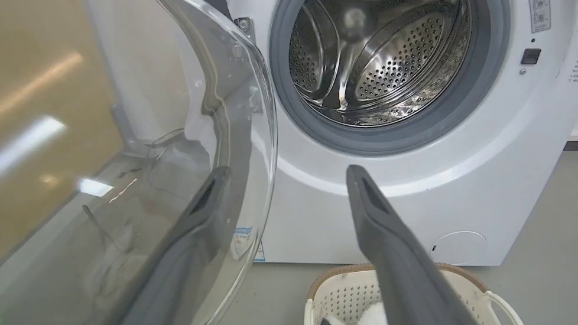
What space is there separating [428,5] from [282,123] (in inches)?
20.58

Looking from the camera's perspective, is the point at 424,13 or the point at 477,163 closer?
the point at 477,163

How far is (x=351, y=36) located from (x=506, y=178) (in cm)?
48.8

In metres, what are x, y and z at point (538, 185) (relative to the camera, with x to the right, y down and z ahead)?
(0.438, 0.041, 0.485)

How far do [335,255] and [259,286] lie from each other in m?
0.186

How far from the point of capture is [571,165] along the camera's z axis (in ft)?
3.004

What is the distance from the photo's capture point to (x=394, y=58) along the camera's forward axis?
759 millimetres

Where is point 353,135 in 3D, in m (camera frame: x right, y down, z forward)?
(0.113, -0.048, 0.505)

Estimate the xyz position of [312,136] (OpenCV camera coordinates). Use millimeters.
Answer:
(40, -43, 495)

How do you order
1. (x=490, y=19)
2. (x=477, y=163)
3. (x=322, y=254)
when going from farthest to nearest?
(x=322, y=254) > (x=477, y=163) > (x=490, y=19)

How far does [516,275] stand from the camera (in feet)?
2.027

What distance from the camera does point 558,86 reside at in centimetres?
38.7

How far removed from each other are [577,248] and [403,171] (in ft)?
1.812

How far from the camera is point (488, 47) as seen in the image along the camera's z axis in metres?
0.388

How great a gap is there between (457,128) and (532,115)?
0.106 meters

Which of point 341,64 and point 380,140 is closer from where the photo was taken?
point 380,140

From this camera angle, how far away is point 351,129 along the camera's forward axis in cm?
51.4

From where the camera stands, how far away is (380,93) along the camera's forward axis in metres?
0.808

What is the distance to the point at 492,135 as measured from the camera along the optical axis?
458 mm

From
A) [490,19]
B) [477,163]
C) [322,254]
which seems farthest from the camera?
[322,254]

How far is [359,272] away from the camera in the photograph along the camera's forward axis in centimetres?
50.6

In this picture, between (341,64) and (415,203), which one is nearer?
(415,203)

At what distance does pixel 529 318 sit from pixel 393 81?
0.614 m
